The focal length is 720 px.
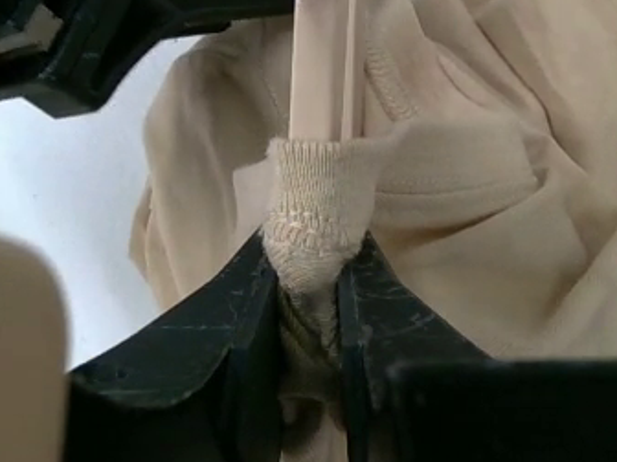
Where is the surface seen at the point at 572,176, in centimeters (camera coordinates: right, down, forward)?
(8.3, -1.7, 22.1)

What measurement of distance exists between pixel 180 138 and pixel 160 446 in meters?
0.215

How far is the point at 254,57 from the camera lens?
25.7 centimetres

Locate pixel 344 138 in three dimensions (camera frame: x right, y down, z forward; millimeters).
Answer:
(6, -17, 128)

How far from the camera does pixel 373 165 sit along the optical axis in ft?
0.426

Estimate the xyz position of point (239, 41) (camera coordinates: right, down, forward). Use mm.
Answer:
(-25, -70, 259)

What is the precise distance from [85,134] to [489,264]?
0.812 feet

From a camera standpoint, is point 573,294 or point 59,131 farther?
point 59,131

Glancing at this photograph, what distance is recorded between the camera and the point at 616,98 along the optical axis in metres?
0.225

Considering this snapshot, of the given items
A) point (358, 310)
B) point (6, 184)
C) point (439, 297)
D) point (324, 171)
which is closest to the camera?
point (358, 310)

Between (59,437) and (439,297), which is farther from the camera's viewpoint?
(439,297)

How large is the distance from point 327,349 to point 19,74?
0.110 meters

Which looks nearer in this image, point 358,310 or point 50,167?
point 358,310

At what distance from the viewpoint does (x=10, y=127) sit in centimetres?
40.1

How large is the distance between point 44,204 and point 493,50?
26.6cm

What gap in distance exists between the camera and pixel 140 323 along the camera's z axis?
388mm

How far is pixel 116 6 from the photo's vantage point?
179 mm

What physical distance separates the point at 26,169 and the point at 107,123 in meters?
0.067

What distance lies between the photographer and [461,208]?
0.197 meters

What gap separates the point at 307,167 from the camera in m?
0.120

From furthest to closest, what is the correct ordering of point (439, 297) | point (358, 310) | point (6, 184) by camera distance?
1. point (6, 184)
2. point (439, 297)
3. point (358, 310)

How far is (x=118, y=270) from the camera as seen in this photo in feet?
1.269
